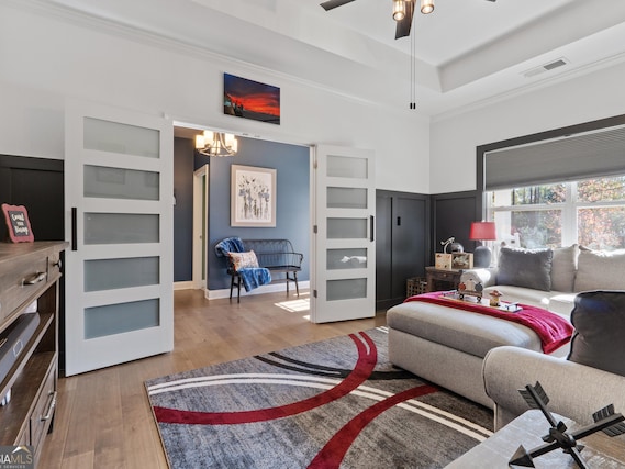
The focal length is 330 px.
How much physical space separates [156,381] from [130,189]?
5.19 feet

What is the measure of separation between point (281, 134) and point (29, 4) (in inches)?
89.1

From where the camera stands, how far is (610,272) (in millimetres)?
3088

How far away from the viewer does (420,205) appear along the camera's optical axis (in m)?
5.11

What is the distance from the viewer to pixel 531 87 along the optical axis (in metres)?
3.95

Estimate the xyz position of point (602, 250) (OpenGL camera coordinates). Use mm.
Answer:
(2911, -164, -3323)

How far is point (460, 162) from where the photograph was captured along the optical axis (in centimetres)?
479

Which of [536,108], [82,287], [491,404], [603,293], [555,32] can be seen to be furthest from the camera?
[536,108]

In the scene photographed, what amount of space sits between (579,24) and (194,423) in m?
4.40

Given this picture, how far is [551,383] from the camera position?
3.76 feet

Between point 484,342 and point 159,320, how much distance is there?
2.62 metres

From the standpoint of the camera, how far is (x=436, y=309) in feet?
8.33

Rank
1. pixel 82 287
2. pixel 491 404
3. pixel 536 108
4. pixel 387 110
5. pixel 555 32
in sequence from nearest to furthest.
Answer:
pixel 491 404 → pixel 82 287 → pixel 555 32 → pixel 536 108 → pixel 387 110

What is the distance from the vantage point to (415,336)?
2.50 meters

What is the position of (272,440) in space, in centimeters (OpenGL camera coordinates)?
(-21, -111, -179)

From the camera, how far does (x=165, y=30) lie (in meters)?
2.92

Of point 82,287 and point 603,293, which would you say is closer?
point 603,293

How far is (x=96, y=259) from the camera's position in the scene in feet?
8.88

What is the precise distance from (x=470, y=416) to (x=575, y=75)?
379cm

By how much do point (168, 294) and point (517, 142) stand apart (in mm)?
4362

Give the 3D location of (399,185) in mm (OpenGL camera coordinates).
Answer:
(1275, 727, -4884)

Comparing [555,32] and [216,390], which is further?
[555,32]

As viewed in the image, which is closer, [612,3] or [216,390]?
[216,390]
